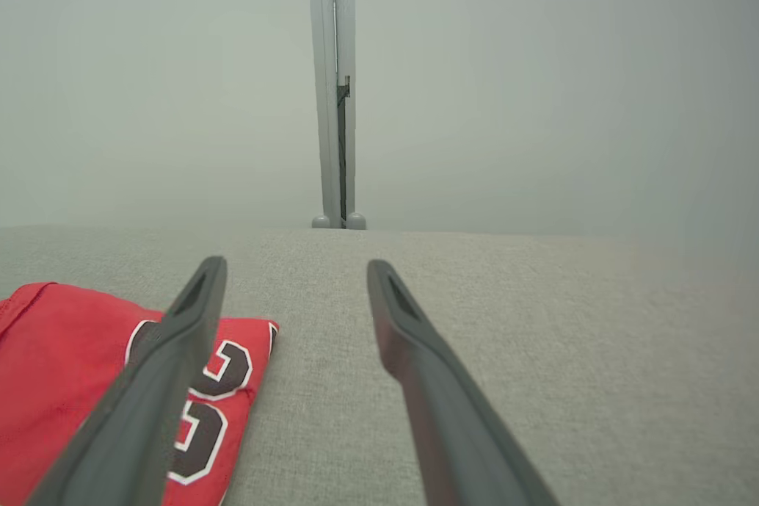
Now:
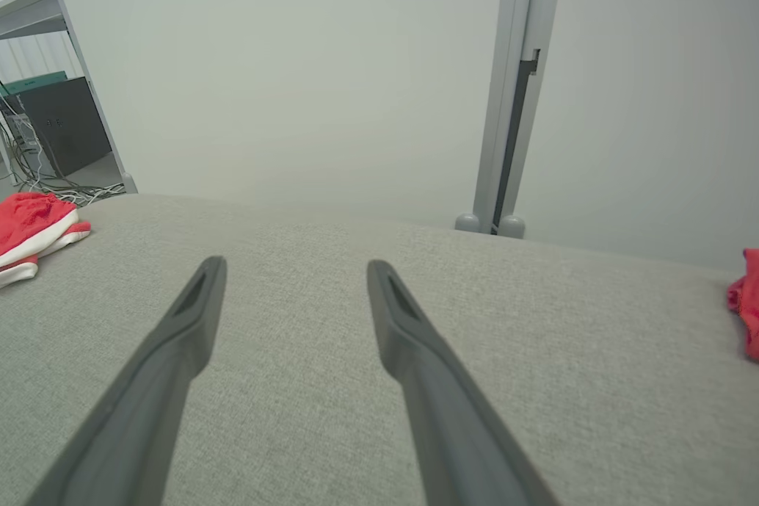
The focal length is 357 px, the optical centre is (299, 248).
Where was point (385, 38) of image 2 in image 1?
[226, 68]
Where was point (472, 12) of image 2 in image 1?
[293, 46]
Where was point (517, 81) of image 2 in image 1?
[337, 103]
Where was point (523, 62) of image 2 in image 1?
[338, 86]
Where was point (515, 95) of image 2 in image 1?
[338, 113]
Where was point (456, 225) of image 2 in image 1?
[313, 225]
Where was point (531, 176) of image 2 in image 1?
[362, 179]
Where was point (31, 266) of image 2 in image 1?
out of view
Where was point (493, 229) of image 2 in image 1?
[343, 225]
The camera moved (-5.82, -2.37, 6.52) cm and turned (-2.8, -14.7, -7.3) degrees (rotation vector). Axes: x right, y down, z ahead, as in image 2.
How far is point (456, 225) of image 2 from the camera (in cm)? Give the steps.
In image 1: (313, 225)
Lens distortion: small
Without the rotation = (313, 225) rotated by (2.8, 14.7, 7.3) degrees = (412, 214)
Disparity in x = 412 - 456 = -44 px
Pixels from centre = 412 - 299 = 113 px
Depth = (focal length * move right - pixels from centre * move ahead) / disparity = (357 * (-5.82) - 113 * 6.52) / (-44) = (-2077.74 - 736.76) / (-44) = -2814.5 / (-44) = 64.0 cm
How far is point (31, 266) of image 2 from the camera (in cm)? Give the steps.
In image 1: out of view, so can't triangulate
Estimated depth ~ 37.2 cm
